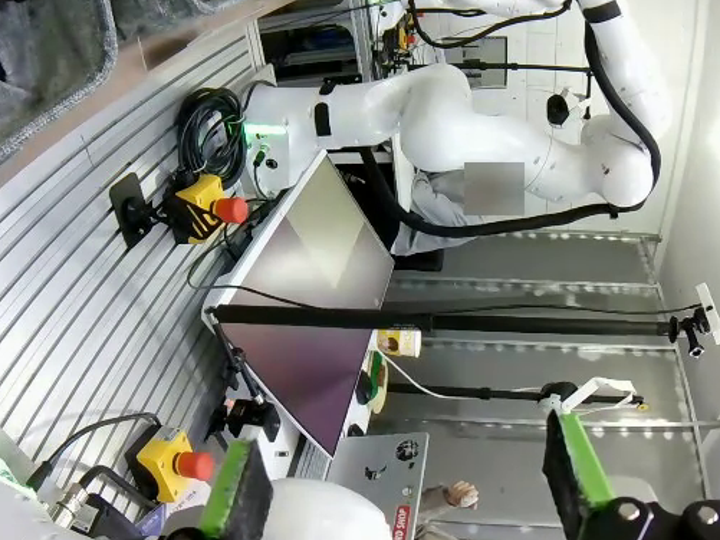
If I'm looking through this camera, how far away is the point at (589, 348), in m? Roughly is fine. Return JSON.
=> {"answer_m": 3.3}
Judging from the image, how far is the point at (361, 62) from the point at (79, 477), in m? Roughly is fine. Return JSON.
=> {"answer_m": 1.8}
Work out how far the point at (663, 489) is from the camera's viewpoint. [m] Roughly is fine. Return JSON.
=> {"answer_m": 2.5}
I'm trying to figure out if the point at (361, 62) or the point at (157, 216) is closer to the camera. Which? Return JSON.
=> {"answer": "point at (157, 216)"}
How far is it from the point at (663, 489) over to the point at (625, 365), in m? Roughly is fine. Return JSON.
=> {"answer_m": 0.9}
Depth to the point at (625, 365), please. [m] Roughly is fine. Return JSON.
=> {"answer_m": 3.2}
